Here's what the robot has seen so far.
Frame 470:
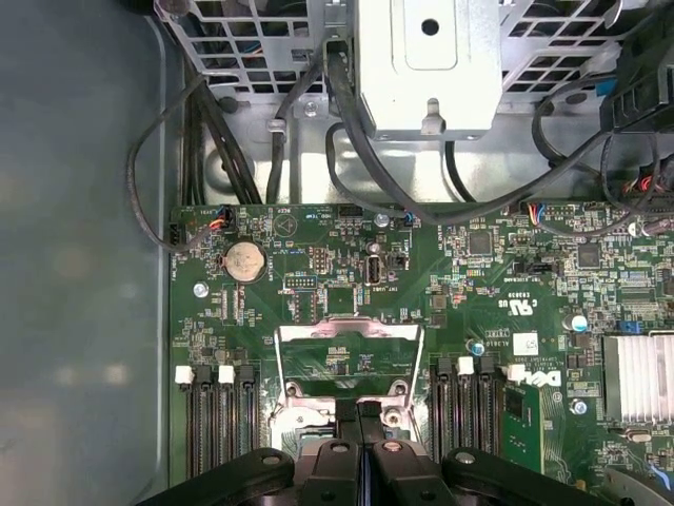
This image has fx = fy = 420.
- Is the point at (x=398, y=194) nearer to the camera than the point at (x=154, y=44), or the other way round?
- the point at (x=398, y=194)
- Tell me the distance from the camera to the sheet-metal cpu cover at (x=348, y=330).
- 20.7 centimeters
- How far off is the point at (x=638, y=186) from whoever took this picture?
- 21.7 centimeters
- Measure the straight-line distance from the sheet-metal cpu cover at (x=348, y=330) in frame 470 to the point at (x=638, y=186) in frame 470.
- 17.0 centimeters
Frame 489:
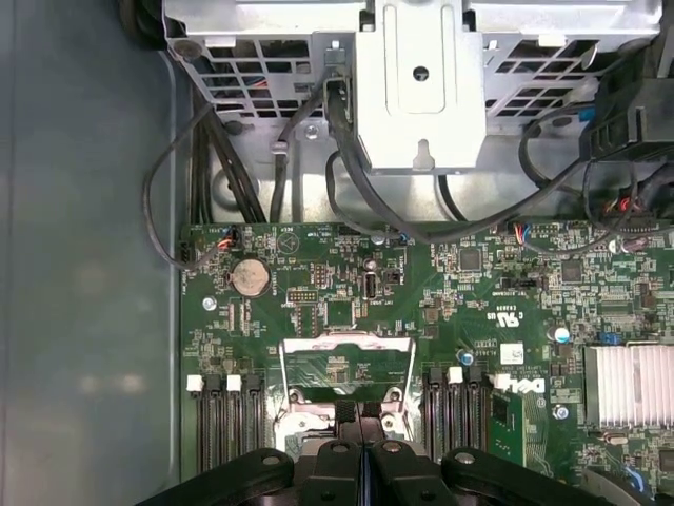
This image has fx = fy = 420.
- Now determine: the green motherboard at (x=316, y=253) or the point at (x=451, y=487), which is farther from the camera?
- the green motherboard at (x=316, y=253)
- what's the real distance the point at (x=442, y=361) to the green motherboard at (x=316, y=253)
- 9.2 centimeters
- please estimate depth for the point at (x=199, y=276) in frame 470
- 21.7 centimeters
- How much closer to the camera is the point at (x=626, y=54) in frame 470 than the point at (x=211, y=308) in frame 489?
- 5.6 centimeters
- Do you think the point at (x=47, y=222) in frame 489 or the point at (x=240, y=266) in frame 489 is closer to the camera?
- the point at (x=47, y=222) in frame 489
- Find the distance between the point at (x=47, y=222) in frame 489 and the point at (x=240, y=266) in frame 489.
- 11.3 centimeters
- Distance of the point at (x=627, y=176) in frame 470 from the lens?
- 23.1 centimeters
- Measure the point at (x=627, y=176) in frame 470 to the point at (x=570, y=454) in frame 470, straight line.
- 15.4 centimeters
